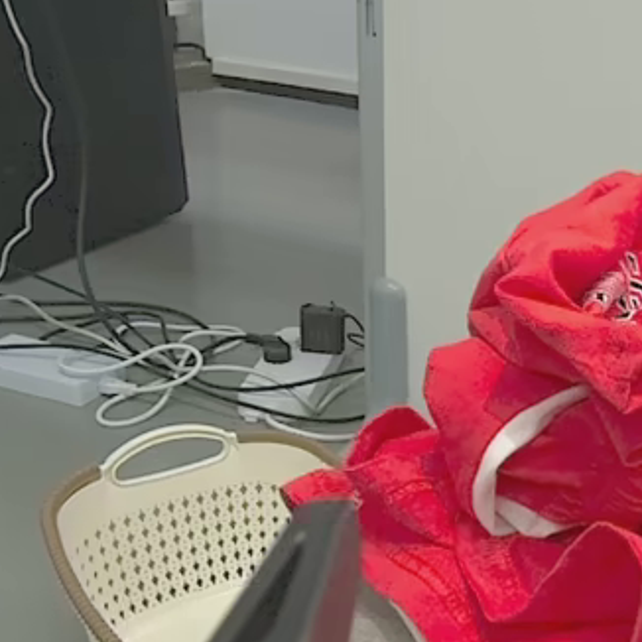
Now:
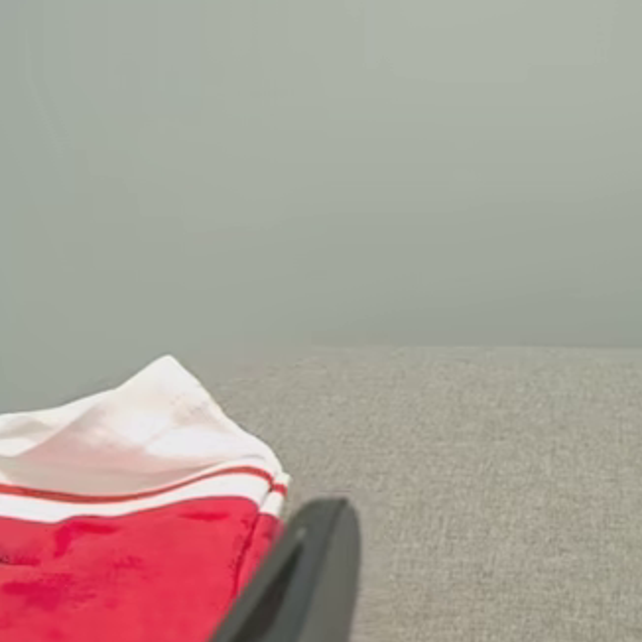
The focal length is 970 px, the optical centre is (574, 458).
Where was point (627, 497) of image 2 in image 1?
out of view
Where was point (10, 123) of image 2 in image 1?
[531, 137]
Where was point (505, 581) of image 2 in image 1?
out of view
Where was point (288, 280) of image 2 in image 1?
out of view
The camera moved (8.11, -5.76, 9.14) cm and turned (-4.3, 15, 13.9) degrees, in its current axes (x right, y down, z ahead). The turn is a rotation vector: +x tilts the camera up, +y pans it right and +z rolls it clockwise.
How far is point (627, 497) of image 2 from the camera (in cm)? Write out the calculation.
Match in image 1: out of view, so can't triangulate
Depth by eye: about 33.8 cm
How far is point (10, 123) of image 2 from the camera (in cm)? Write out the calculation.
Match in image 1: (531, 137)
Lens distortion: too large to triangulate
Depth by eye: about 68.6 cm
